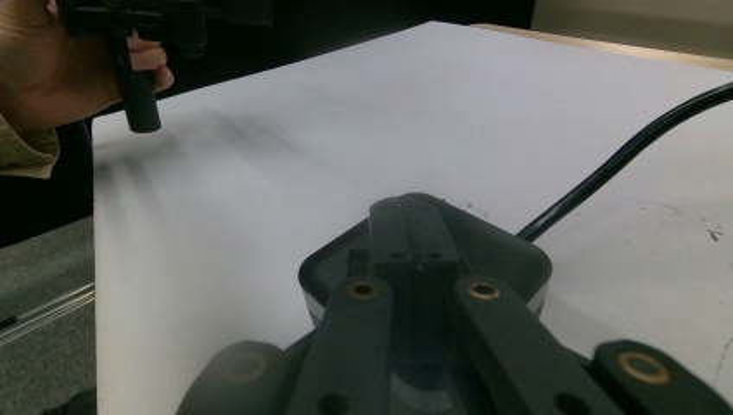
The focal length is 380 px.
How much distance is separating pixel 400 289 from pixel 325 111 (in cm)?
30.5

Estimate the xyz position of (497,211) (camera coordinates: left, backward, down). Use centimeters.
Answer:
(-7.6, -21.7, 0.2)

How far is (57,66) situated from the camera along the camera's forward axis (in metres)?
0.261

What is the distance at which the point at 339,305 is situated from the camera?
0.067 metres

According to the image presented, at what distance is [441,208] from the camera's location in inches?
4.67

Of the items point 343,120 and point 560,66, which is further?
point 560,66

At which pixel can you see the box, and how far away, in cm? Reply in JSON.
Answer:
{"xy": [484, 251], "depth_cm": 9.5}

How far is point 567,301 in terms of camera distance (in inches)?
6.44

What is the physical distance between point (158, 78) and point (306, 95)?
0.149 meters

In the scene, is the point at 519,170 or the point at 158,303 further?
the point at 519,170

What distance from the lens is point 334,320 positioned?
6.3 cm

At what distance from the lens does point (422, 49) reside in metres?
0.487

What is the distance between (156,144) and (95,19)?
0.153 metres

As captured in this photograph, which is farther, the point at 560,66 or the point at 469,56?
the point at 469,56

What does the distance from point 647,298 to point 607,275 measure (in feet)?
0.056

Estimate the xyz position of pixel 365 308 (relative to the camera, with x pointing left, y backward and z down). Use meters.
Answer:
(0.000, -0.065, 0.017)

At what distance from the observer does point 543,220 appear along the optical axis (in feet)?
0.550

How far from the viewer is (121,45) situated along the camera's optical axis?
260 millimetres
